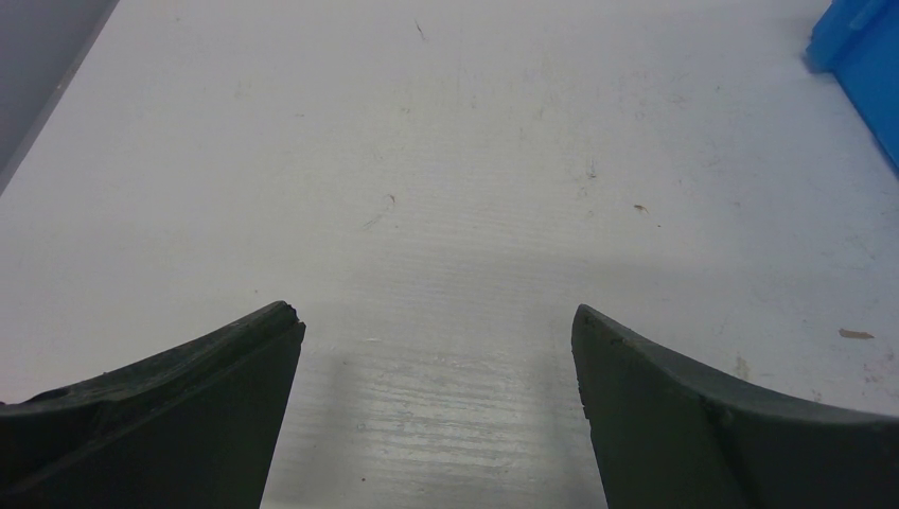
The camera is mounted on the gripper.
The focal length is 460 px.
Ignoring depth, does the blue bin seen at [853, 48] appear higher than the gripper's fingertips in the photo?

Yes

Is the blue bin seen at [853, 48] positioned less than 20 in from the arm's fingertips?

Yes

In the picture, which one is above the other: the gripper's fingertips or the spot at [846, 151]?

The spot at [846, 151]

